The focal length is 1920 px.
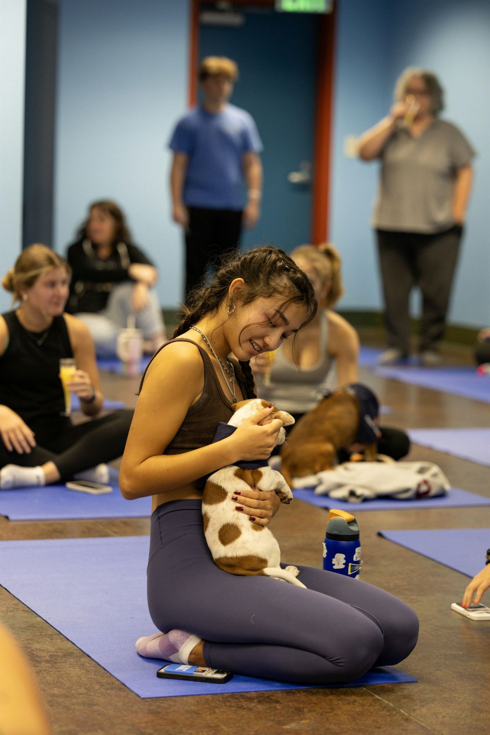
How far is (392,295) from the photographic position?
14.1 metres

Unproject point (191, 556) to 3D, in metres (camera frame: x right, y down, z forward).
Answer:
(-0.11, 0.38, 3.84)

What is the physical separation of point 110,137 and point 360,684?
12.8 meters

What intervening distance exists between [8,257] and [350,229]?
9.60 meters

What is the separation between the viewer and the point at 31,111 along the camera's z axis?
32.6 ft

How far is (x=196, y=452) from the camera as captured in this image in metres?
3.76

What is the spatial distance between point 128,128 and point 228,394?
12.5 m

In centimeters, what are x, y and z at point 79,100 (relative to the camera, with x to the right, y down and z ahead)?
(-139, -224, 1613)

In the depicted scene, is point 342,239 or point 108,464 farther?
point 342,239

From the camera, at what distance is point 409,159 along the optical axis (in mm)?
13834

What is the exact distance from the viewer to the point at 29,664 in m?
3.89

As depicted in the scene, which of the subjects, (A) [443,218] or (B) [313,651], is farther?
(A) [443,218]

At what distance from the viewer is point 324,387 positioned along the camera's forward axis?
25.5ft

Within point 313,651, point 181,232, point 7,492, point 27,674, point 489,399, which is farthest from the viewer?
point 181,232

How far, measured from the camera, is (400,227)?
1397 centimetres

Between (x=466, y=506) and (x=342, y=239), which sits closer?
(x=466, y=506)

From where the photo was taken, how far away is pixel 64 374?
22.3 feet

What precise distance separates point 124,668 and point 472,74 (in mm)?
12523

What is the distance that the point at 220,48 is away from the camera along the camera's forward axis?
17.1m

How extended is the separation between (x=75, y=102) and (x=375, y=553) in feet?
35.9

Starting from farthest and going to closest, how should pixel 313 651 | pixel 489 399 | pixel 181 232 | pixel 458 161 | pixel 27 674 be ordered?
1. pixel 181 232
2. pixel 458 161
3. pixel 489 399
4. pixel 313 651
5. pixel 27 674

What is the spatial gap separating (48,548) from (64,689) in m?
1.77

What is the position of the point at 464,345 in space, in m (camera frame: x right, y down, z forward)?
(1.87, -0.18, 16.32)
